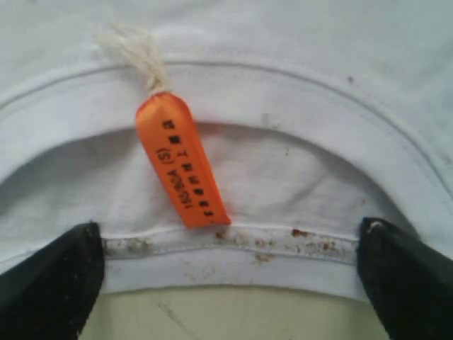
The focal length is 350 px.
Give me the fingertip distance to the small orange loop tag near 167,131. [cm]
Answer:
Something like 5.0 centimetres.
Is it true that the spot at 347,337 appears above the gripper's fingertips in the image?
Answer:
No.
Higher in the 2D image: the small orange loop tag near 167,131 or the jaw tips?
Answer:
In the 2D image, the small orange loop tag near 167,131 appears higher than the jaw tips.
